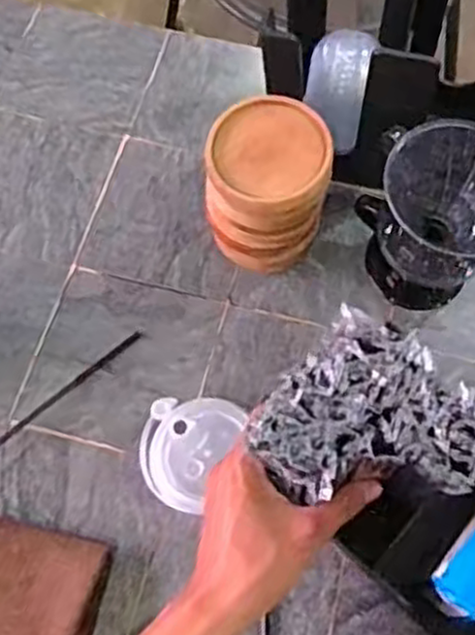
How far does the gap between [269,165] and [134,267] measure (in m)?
0.202

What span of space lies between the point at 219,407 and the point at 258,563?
17.5cm

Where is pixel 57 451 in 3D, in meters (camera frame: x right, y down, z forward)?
(-0.148, 0.109, 0.658)

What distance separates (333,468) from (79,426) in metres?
0.303

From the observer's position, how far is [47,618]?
0.593 metres

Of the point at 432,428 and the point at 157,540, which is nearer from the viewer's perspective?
the point at 432,428

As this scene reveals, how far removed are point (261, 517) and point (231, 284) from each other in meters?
0.263

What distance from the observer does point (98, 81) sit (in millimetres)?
802

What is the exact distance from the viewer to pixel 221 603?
0.483 metres

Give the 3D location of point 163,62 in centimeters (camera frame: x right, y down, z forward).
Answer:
(-8.1, -28.0, 80.5)

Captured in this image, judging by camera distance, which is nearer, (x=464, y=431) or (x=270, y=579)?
(x=464, y=431)

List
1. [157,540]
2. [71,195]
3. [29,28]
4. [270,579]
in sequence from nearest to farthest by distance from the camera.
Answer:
[270,579] → [157,540] → [71,195] → [29,28]

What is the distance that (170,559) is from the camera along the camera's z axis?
0.624 metres

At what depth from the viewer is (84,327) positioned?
0.695m

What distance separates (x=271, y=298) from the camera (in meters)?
0.695

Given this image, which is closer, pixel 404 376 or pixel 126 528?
pixel 404 376

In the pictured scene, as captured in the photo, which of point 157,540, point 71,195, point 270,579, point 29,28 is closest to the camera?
point 270,579

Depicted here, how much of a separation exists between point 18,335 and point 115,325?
8.6 centimetres

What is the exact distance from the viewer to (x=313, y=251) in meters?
0.714

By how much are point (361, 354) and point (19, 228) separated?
421 millimetres

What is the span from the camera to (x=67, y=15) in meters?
0.851

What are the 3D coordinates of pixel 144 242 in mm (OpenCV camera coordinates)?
(-87, -74, 724)

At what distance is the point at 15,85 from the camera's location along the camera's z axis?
0.805 metres
